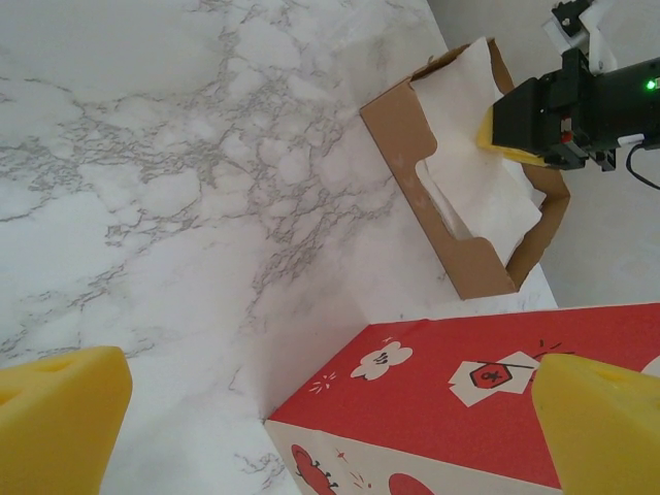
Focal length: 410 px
Distance of the spot at pixel [26, 21] relative to the brown napkin box at [424, 197]? [mm] A rough figure will do. -> 295 mm
Need depth of the brown napkin box at [424, 197] from the camera. [mm] A rough figure will do. -> 359 mm
How far is the spot at pixel [159, 284] to the spot at pixel [460, 109]? [mm] A rough figure will do. -> 326 mm
Tell me how far into the scene the spot at pixel [159, 284] sits, measured from the camera. [mm] A rough figure will do. -> 223 mm
The spot at pixel [118, 260] or the spot at pixel [460, 109], which one's closer? -> The spot at pixel [118, 260]
If I'm looking through this camera, how far away is the spot at pixel [493, 356]? [mm] A rough figure will do. -> 190 mm
i need the depth for the spot at pixel [140, 222]
[mm] A rough figure will do. -> 224 mm
